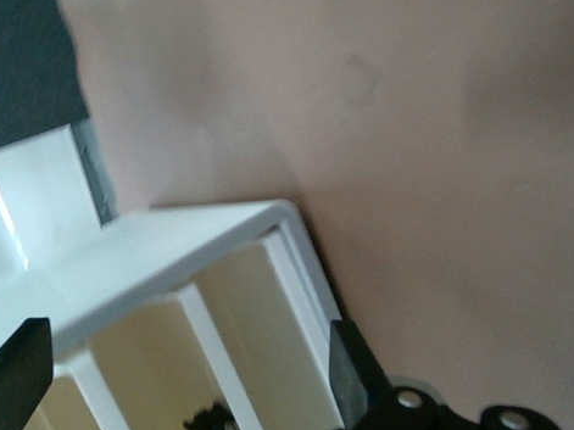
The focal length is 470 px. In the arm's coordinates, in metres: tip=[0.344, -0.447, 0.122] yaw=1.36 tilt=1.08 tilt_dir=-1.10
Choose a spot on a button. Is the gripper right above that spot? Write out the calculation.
Button: pixel (219, 428)
Going straight down, the gripper lands at: (424, 198)
Gap right in the image ≈ -0.034 m
Gap up in the image ≈ -0.181 m
Image right, in the arm's axes = (cos(yaw), sin(yaw)) = (cos(1.36), sin(1.36)) = (0.209, 0.978)
Image up, in the arm's axes = (-sin(yaw), cos(yaw)) = (-0.978, 0.209)
Move = gap right × image right + gap up × image up = -0.034 × (0.209, 0.978) + (-0.181) × (-0.978, 0.209) = (0.170, -0.071) m
Goal = tip + move = (0.344, -0.447) + (0.170, -0.071) = (0.514, -0.518) m
Length of the move = √(0.170² + (-0.071)²) = 0.184 m
Lined up (within 0.02 m)? 0.184 ≥ 0.02, so no
